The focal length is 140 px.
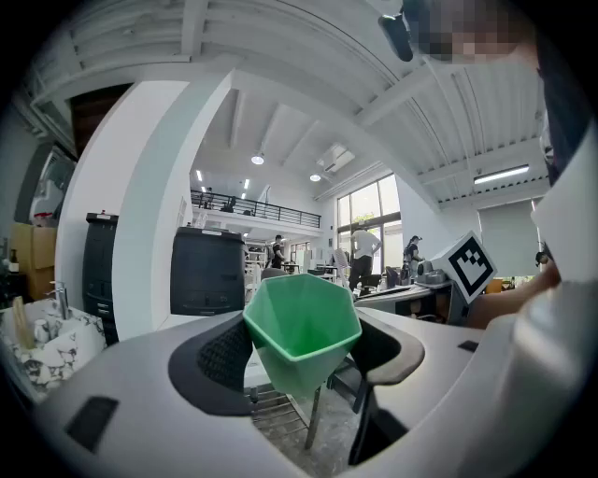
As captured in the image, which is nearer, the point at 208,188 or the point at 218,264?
the point at 218,264

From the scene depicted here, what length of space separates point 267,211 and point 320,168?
3.338 meters

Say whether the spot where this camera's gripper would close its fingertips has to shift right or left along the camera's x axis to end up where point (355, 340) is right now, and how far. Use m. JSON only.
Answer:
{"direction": "right", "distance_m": 0.022}

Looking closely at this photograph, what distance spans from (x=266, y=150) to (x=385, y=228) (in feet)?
19.112

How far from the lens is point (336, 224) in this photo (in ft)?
22.843

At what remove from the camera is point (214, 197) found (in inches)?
226.29

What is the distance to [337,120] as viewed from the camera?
1.232m

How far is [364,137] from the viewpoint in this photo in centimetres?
140.5

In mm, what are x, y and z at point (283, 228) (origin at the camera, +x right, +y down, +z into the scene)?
(-736, -613, 6994)

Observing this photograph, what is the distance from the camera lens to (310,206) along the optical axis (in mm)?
7708

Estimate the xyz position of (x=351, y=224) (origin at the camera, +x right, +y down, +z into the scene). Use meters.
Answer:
(2.451, -0.735, 6.212)

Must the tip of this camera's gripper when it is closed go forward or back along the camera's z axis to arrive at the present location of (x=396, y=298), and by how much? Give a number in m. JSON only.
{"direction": "forward", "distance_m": 0.034}

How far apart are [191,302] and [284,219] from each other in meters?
6.485

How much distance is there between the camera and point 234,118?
12.195 ft

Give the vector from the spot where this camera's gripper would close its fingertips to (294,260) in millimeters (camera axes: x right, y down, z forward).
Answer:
(-202, 1027, 7609)

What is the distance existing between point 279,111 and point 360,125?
3872 mm

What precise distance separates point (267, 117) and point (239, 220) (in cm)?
430.0

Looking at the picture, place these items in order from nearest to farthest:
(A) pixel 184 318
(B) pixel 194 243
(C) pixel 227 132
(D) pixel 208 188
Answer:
(A) pixel 184 318 → (B) pixel 194 243 → (C) pixel 227 132 → (D) pixel 208 188

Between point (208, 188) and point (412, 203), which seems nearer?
point (412, 203)

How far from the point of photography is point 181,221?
2299 mm

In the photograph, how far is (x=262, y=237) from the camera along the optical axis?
7.010m

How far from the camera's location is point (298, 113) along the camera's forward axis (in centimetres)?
368.8

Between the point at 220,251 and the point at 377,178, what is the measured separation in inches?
248.17

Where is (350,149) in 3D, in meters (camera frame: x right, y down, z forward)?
(2.128, -3.686, 4.953)

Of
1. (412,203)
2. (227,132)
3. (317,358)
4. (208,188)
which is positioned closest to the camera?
(317,358)

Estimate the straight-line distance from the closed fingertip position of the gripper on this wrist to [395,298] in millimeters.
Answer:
117

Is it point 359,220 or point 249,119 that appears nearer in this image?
point 249,119
